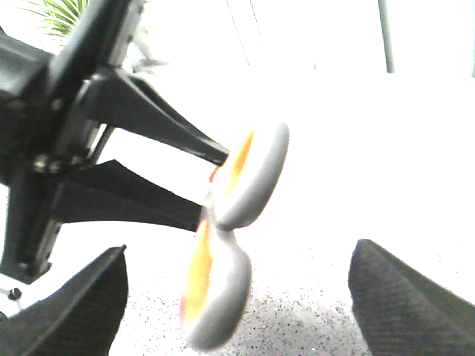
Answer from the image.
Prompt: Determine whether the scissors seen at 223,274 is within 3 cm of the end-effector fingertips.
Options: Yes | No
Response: Yes

